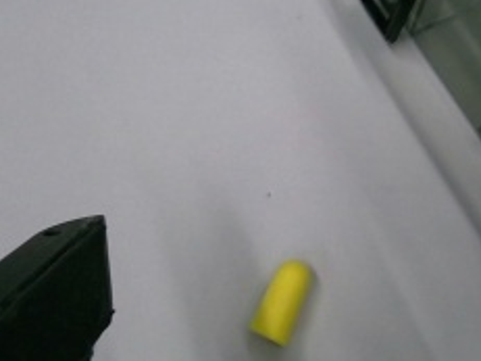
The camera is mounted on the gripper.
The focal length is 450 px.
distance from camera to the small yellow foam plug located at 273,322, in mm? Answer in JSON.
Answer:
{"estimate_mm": 128}
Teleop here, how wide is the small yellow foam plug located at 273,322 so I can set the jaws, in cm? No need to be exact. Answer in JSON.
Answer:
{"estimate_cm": 1}
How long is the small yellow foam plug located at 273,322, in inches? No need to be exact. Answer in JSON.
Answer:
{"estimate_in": 1}
